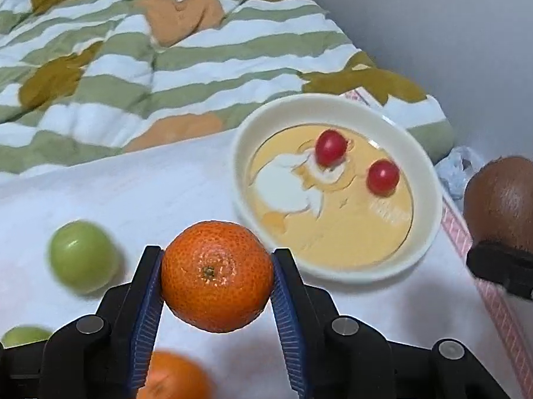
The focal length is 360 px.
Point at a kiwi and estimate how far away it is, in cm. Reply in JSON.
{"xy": [511, 203], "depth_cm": 11.4}
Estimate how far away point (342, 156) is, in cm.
34.8
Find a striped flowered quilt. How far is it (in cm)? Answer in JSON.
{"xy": [80, 59], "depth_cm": 71.3}
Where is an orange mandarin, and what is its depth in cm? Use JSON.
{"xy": [217, 277], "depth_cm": 9.7}
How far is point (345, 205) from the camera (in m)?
0.31
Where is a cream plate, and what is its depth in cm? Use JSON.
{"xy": [427, 218], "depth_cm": 28.1}
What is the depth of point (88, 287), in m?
0.24
